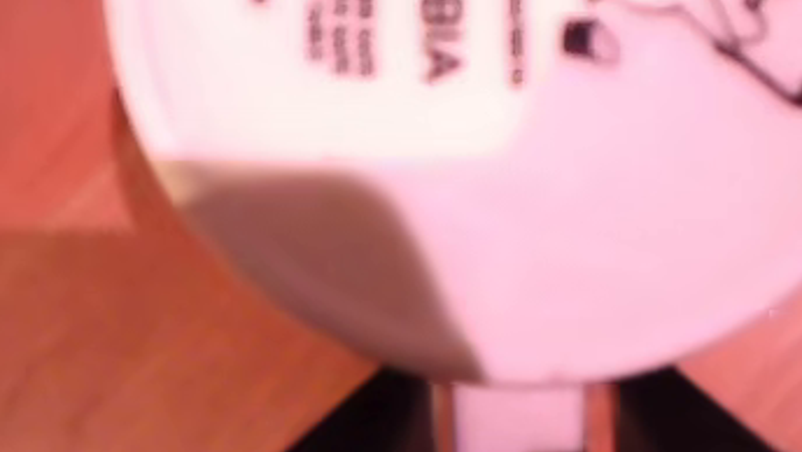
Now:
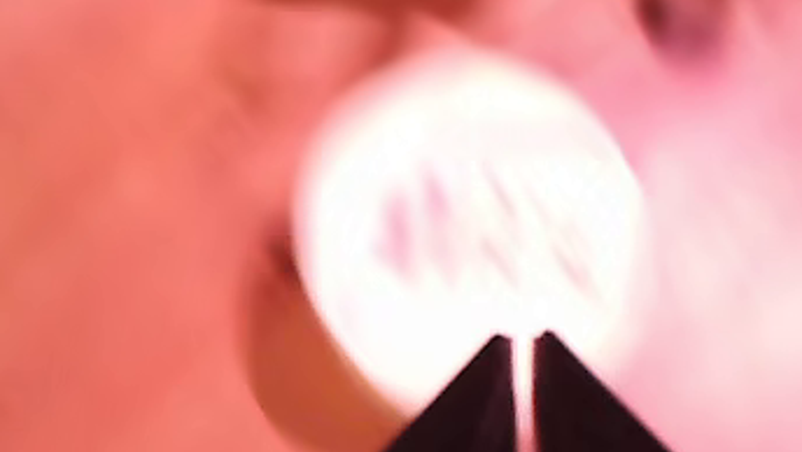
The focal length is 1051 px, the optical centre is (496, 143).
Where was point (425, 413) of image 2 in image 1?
on the gripper
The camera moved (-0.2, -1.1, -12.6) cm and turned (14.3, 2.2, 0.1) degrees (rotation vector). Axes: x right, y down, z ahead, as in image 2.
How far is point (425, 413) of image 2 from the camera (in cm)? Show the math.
In image 1: it moves with the camera, so can't triangulate
Estimated depth ~ 10.6 cm
